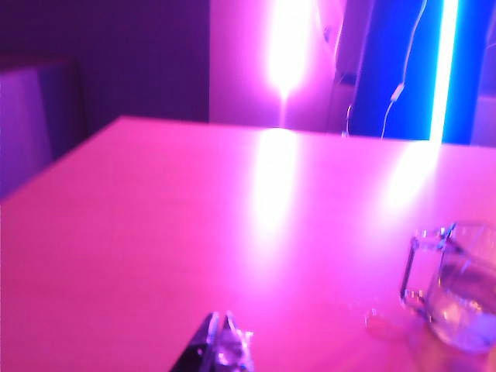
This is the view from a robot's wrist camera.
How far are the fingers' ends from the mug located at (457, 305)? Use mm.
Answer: 294
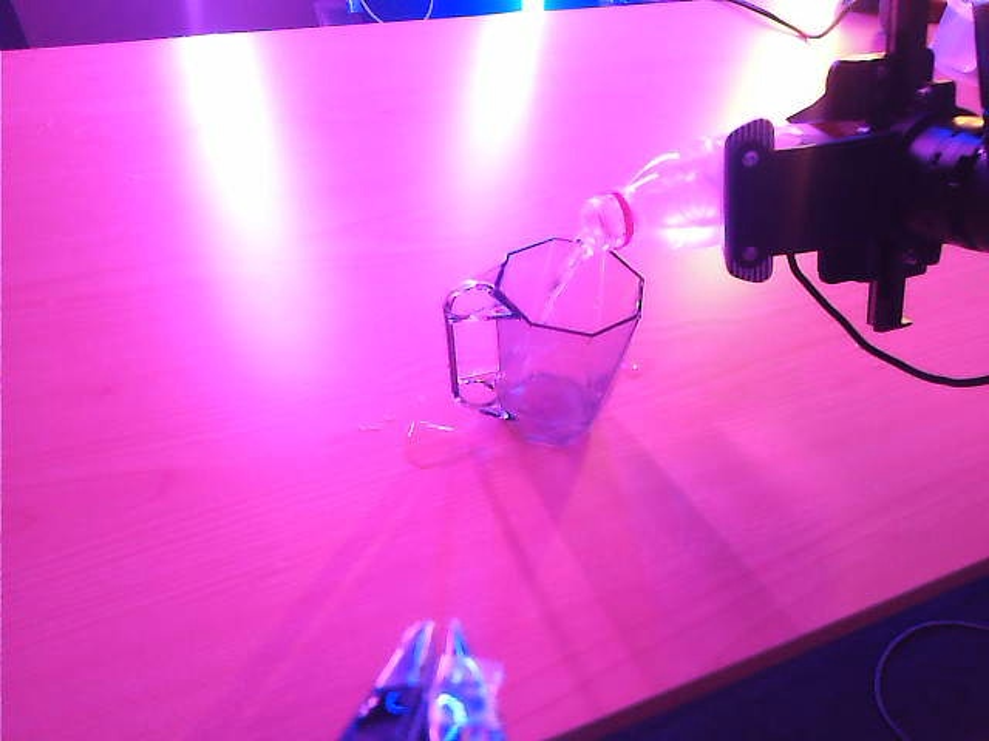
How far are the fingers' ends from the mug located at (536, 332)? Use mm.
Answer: 268
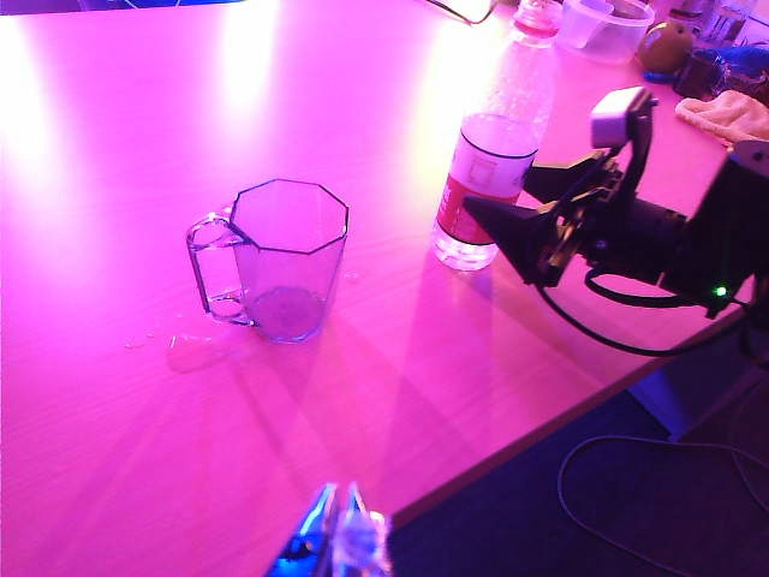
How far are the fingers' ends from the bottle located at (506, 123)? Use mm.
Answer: 365
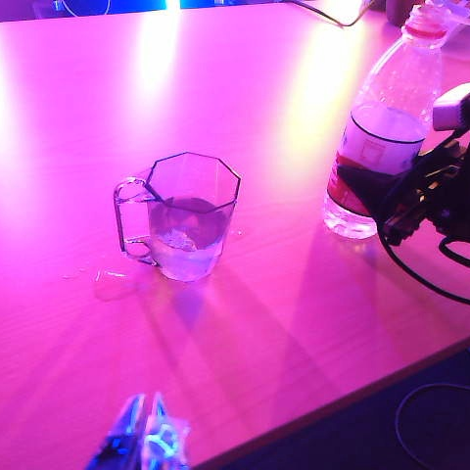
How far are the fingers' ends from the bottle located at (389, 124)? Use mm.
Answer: 375
